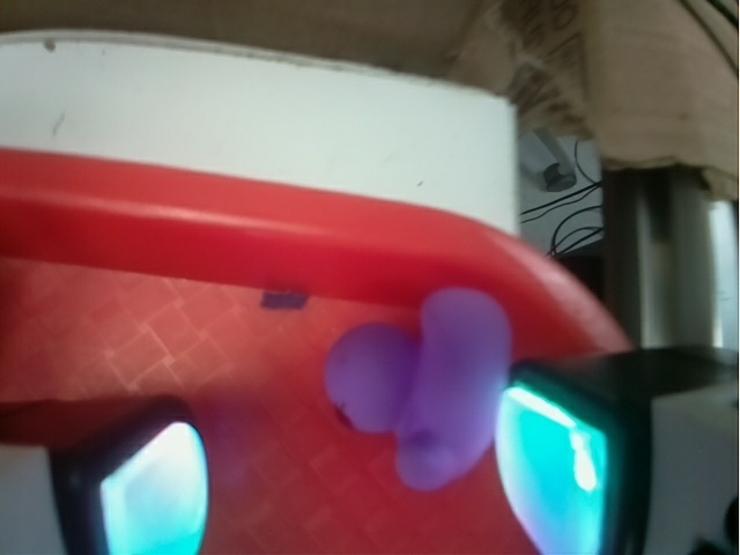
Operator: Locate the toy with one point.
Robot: x=422, y=387
